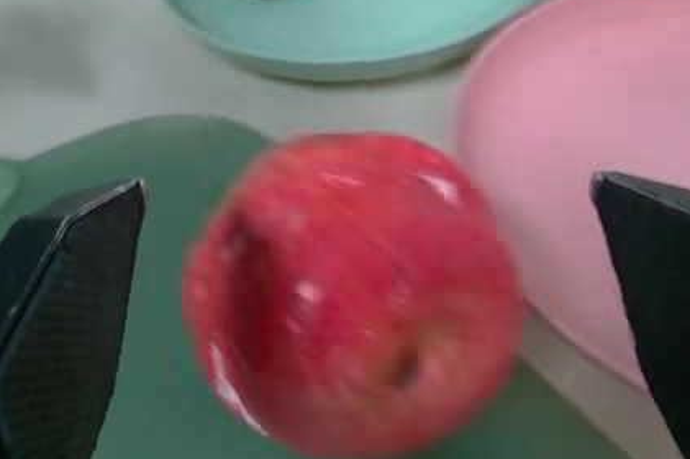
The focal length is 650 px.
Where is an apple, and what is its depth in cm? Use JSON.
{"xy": [351, 297], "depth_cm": 10.4}
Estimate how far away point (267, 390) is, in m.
0.11
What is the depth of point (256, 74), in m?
0.29
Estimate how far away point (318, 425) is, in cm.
10.5
